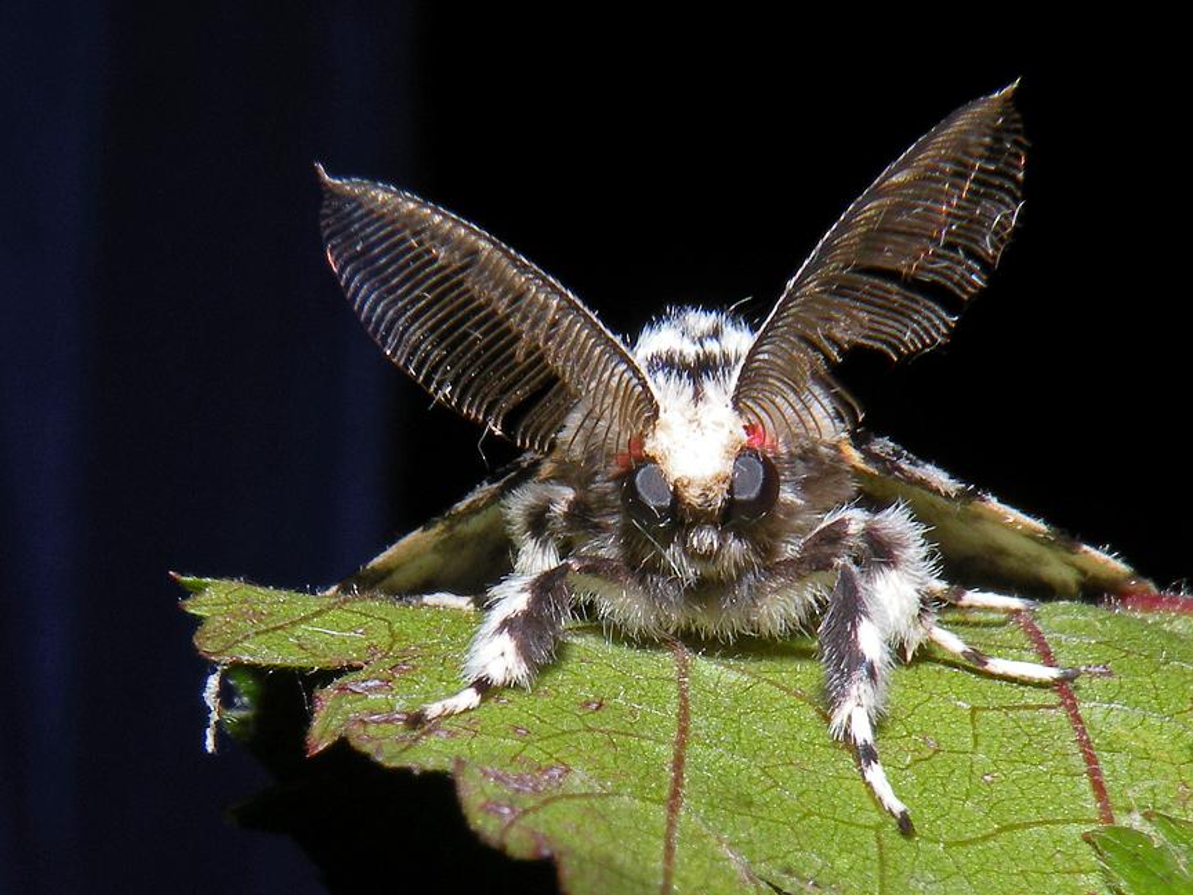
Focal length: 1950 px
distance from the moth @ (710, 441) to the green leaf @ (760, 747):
0.008 meters
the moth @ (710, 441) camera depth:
0.045 meters
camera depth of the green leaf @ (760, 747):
0.040 meters
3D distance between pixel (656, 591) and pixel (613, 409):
0.004 meters
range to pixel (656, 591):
0.046 meters
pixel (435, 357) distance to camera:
0.044 meters
